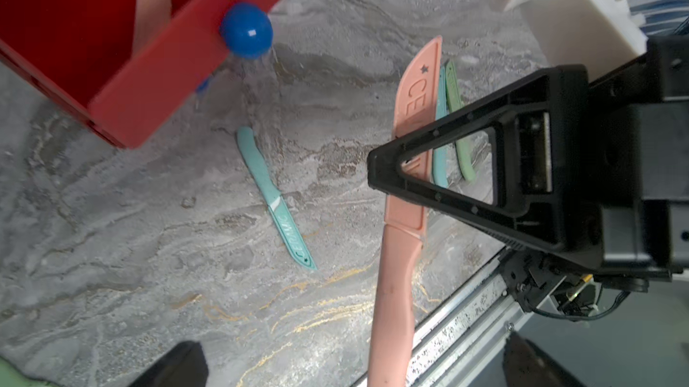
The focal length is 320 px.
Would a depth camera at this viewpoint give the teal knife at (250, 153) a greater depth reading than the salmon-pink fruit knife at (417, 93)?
yes

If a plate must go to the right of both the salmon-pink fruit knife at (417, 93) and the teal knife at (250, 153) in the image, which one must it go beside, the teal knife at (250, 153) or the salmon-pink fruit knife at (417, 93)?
the salmon-pink fruit knife

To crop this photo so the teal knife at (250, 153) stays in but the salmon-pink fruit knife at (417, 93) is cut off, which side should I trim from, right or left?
right

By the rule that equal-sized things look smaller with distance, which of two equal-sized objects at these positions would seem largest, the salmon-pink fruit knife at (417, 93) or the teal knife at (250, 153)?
the salmon-pink fruit knife

